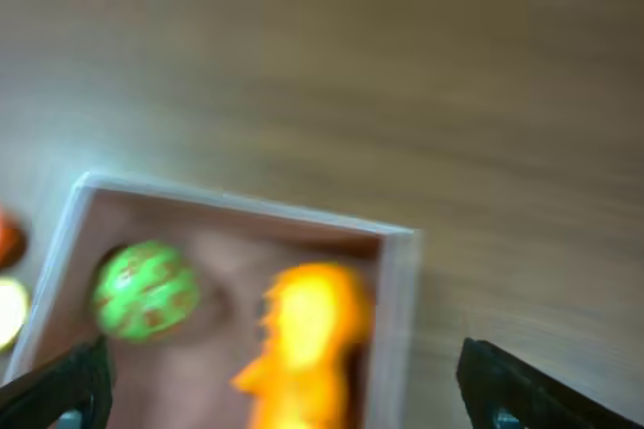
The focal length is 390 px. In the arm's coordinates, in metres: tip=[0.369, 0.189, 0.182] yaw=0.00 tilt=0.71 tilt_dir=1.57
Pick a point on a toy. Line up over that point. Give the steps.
Toy: pixel (310, 328)
Going straight down, the gripper lands at: (296, 338)
Gap right in the image ≈ 0.009 m
Gap up in the image ≈ 0.006 m
Image right, in the arm's axes = (cos(yaw), sin(yaw)) = (cos(0.00), sin(0.00)) = (1.000, 0.000)
Image up, in the arm's axes = (-sin(yaw), cos(yaw)) = (0.000, 1.000)
Move = gap right × image right + gap up × image up = 0.009 × (1.000, 0.000) + 0.006 × (0.000, 1.000) = (0.009, 0.006) m
Goal = tip + move = (0.369, 0.189) + (0.009, 0.006) = (0.378, 0.195) m
Length of the move = √(0.009² + 0.006²) = 0.011 m
Lined up before moving (within 0.02 m)? 0.011 < 0.02, so yes
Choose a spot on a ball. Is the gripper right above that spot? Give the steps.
Ball: pixel (146, 290)
Going straight down, the gripper lands at: (296, 338)
Gap right in the image ≈ -0.093 m
Gap up in the image ≈ 0.027 m
Image right, in the arm's axes = (cos(yaw), sin(yaw)) = (cos(0.00), sin(0.00)) = (1.000, 0.000)
Image up, in the arm's axes = (-sin(yaw), cos(yaw)) = (0.000, 1.000)
Move = gap right × image right + gap up × image up = -0.093 × (1.000, 0.000) + 0.027 × (0.000, 1.000) = (-0.093, 0.027) m
Goal = tip + move = (0.369, 0.189) + (-0.093, 0.027) = (0.276, 0.216) m
Length of the move = √((-0.093)² + 0.027²) = 0.097 m
Lined up (within 0.02 m)? 0.097 ≥ 0.02, so no
